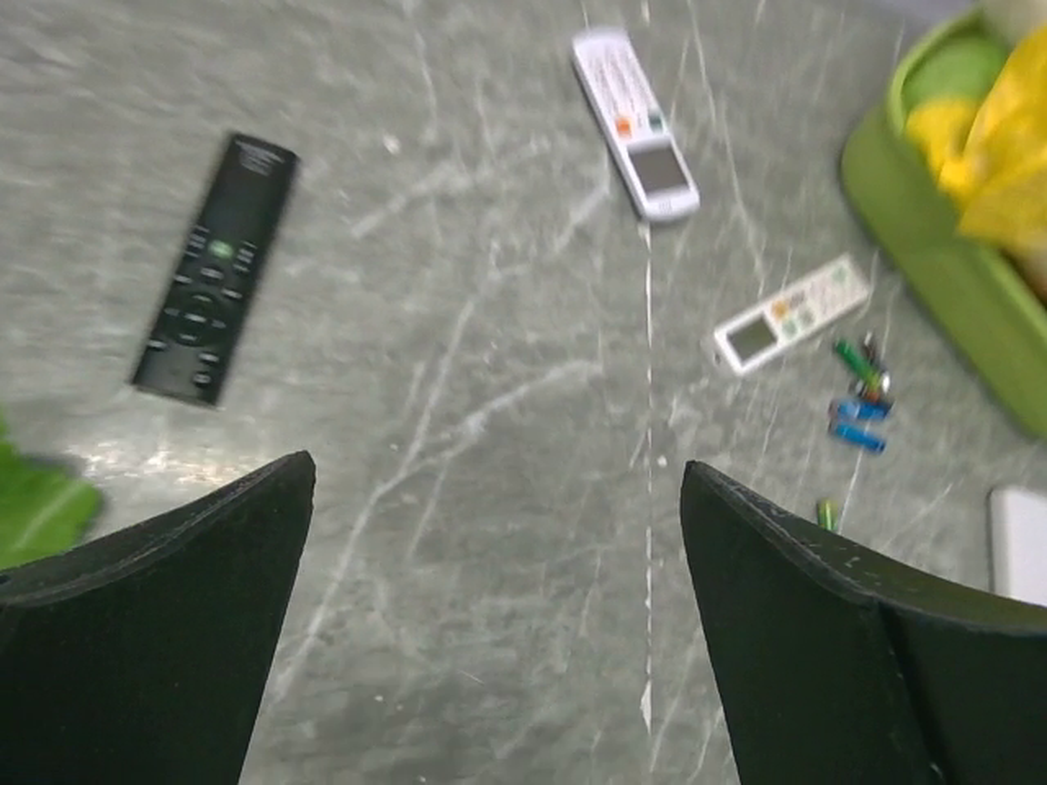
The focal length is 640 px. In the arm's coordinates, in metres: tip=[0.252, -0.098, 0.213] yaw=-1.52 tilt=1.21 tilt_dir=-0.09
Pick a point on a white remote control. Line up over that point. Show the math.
White remote control: pixel (645, 151)
Where the gripper would land: (376, 541)
Offset right in the image ≈ 0.156 m
Offset up in the image ≈ 0.262 m
Image right, in the arm's axes = (cos(yaw), sin(yaw)) = (cos(-1.52), sin(-1.52)) = (0.051, -0.999)
Image up, in the arm's axes = (-sin(yaw), cos(yaw)) = (0.999, 0.051)
Move = offset right × image right + offset up × image up = 0.156 × (0.051, -0.999) + 0.262 × (0.999, 0.051) = (0.270, -0.142) m
Target = tip + move = (0.252, -0.098) + (0.270, -0.142) = (0.522, -0.240) m
Length of the move = √(0.270² + (-0.142)²) = 0.305 m
Lined up already (within 0.02 m)? 0.305 ≥ 0.02, so no
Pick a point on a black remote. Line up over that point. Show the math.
Black remote: pixel (187, 355)
Where the gripper would land: (376, 541)
Offset right in the image ≈ -0.101 m
Offset up in the image ≈ 0.084 m
Image right, in the arm's axes = (cos(yaw), sin(yaw)) = (cos(-1.52), sin(-1.52)) = (0.051, -0.999)
Image up, in the arm's axes = (-sin(yaw), cos(yaw)) = (0.999, 0.051)
Move = offset right × image right + offset up × image up = -0.101 × (0.051, -0.999) + 0.084 × (0.999, 0.051) = (0.079, 0.105) m
Target = tip + move = (0.252, -0.098) + (0.079, 0.105) = (0.331, 0.007) m
Length of the move = √(0.079² + 0.105²) = 0.131 m
Lined up already (within 0.02 m)? 0.131 ≥ 0.02, so no
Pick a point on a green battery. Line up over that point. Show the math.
Green battery: pixel (826, 507)
Where the gripper would land: (376, 541)
Offset right in the image ≈ 0.290 m
Offset up in the image ≈ 0.031 m
Image right, in the arm's axes = (cos(yaw), sin(yaw)) = (cos(-1.52), sin(-1.52)) = (0.051, -0.999)
Image up, in the arm's axes = (-sin(yaw), cos(yaw)) = (0.999, 0.051)
Move = offset right × image right + offset up × image up = 0.290 × (0.051, -0.999) + 0.031 × (0.999, 0.051) = (0.046, -0.288) m
Target = tip + move = (0.252, -0.098) + (0.046, -0.288) = (0.298, -0.386) m
Length of the move = √(0.046² + (-0.288)²) = 0.292 m
Lined up already (within 0.02 m)? 0.292 ≥ 0.02, so no
